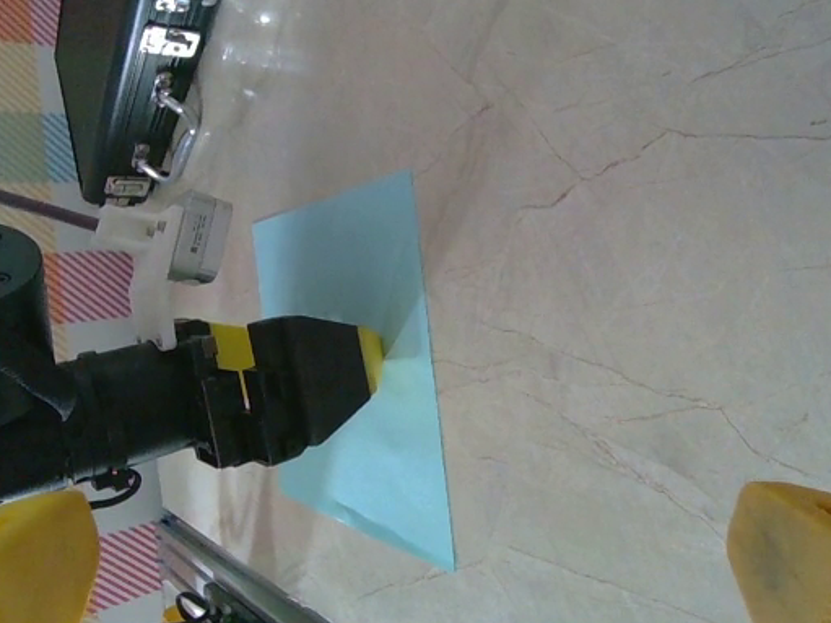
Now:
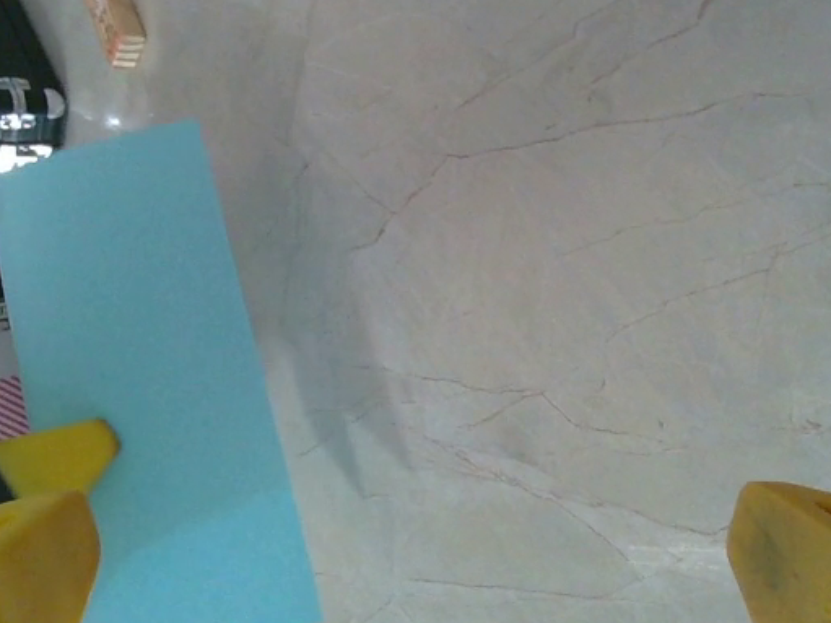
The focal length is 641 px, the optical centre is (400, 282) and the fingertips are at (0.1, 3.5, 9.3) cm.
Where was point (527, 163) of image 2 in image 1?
[774, 159]
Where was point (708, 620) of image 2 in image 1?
out of view
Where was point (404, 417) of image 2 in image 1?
[542, 391]
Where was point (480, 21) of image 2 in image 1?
out of view
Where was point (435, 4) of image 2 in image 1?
out of view
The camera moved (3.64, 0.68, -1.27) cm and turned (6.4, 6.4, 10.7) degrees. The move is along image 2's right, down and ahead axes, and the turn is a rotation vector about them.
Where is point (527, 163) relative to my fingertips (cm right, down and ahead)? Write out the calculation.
In image 1: (774, 159)
Lens distortion: small
With the camera's turn undone = (774, 159) rotated by (-6.4, -6.4, -10.7) degrees = (658, 180)
Parallax in x = 658 - 527 = 131 px
Pixels from centre = 658 - 400 = 258 px
Depth = (focal length * move right - pixels from centre * move ahead) / parallax = (641 * 3.64 - 258 * (-1.27)) / 131 = (2333.24 - (-327.66)) / 131 = 2660.9 / 131 = 20.3 cm
Right of the camera = (x - centre x) * depth / focal length = (527 - 400) * 20.3 / 641 = 4.0 cm
Down from the camera = (y - centre y) * depth / focal length = (163 - 282) * 20.3 / 641 = -3.8 cm
Offset = (right, down, depth) - fingertips = (4.0, -3.8, 20.3) - (0.1, 3.5, 9.3) = (3.9, -7.3, 11.0) cm
Between the fingers? no
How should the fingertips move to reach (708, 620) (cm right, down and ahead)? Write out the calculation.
In image 1: out of view, so can't triangulate
Depth ~ 18.2 cm
Right of the camera = (x - centre x) * depth / focal length = (708 - 400) * 18.2 / 641 = 8.7 cm
Down from the camera = (y - centre y) * depth / focal length = (620 - 282) * 18.2 / 641 = 9.6 cm
Offset = (right, down, depth) - fingertips = (8.7, 9.6, 18.2) - (0.1, 3.5, 9.3) = (8.6, 6.1, 8.9) cm
Between the fingers? no
